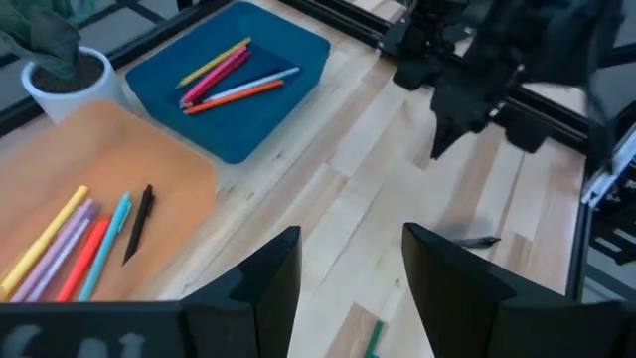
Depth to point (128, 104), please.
Looks like 0.458 m.
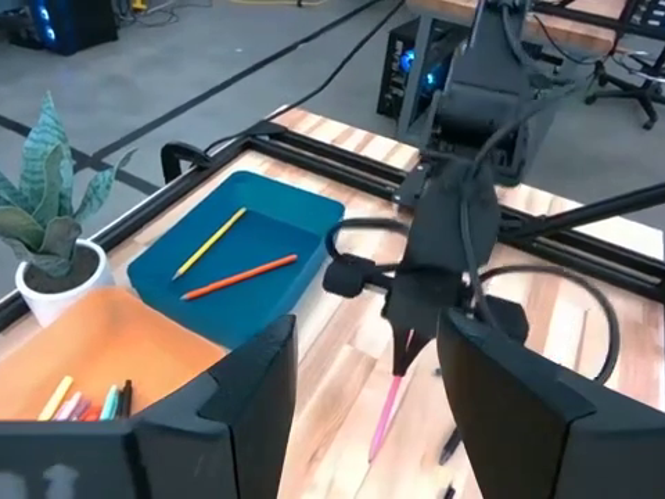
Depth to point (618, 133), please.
Looks like 2.777 m.
